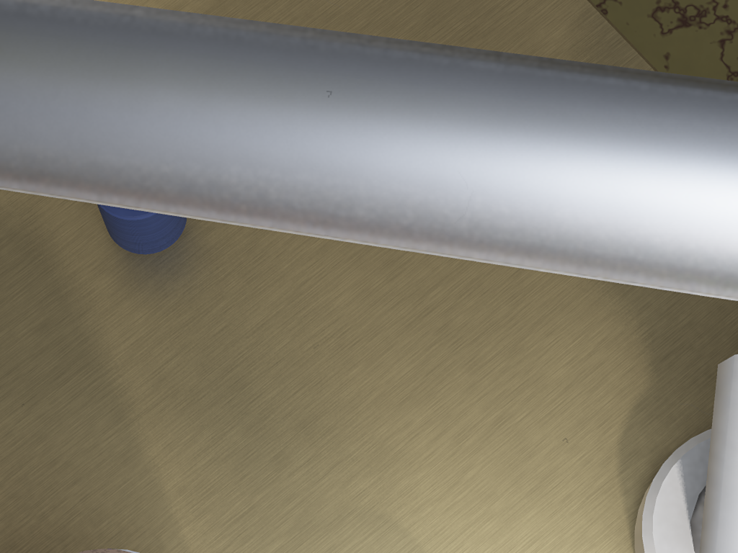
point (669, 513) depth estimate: 85.6 centimeters
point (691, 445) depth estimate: 86.6 centimeters
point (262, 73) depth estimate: 52.7 centimeters
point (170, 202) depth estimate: 54.6 centimeters
